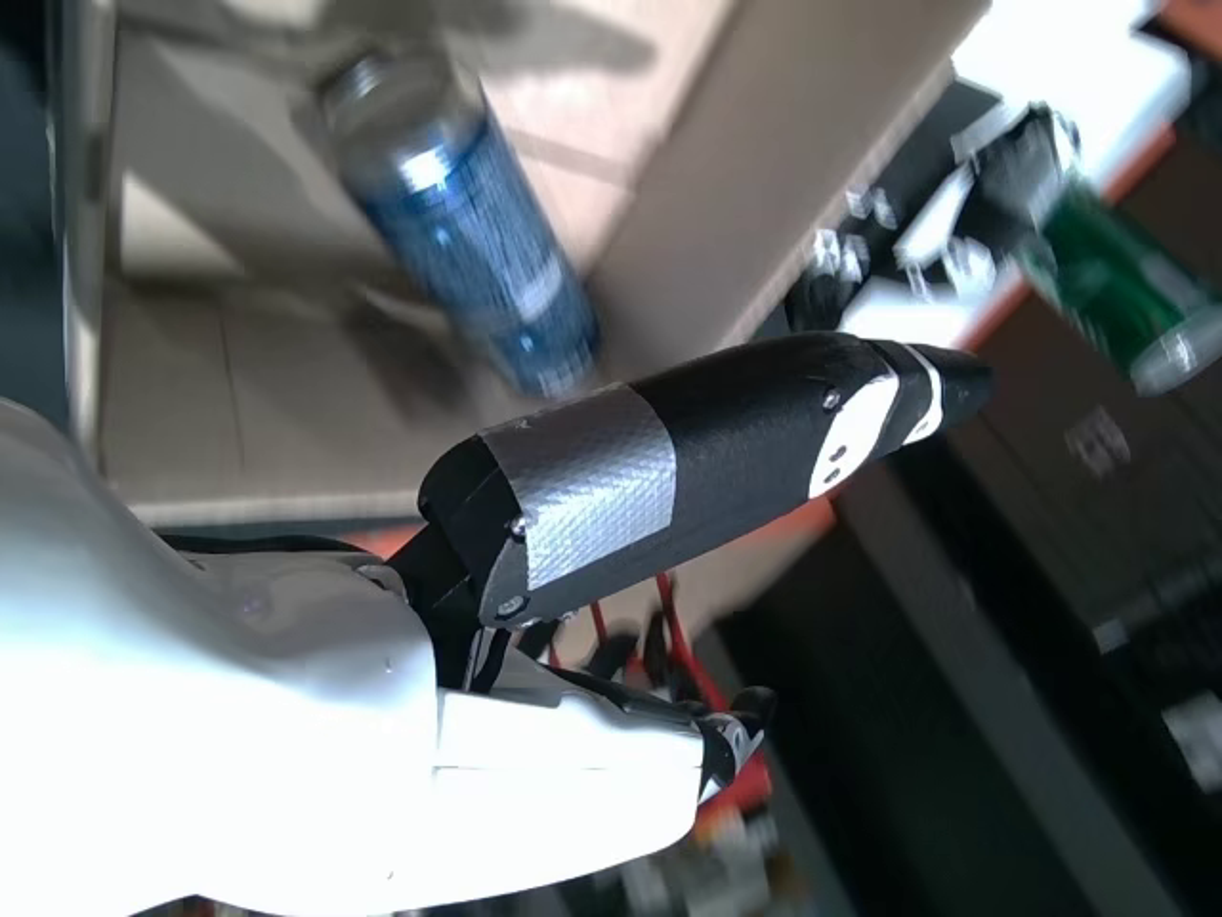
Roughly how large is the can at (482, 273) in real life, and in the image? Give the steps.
Real size ≈ 13.7 cm
Endpoints: (370, 54), (545, 396)
Apparent size = √((545 − 370)² + (396 − 54)²) = 384 px
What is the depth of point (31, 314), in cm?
25.8
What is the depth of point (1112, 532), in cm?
193.3
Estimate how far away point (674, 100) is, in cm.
27.4
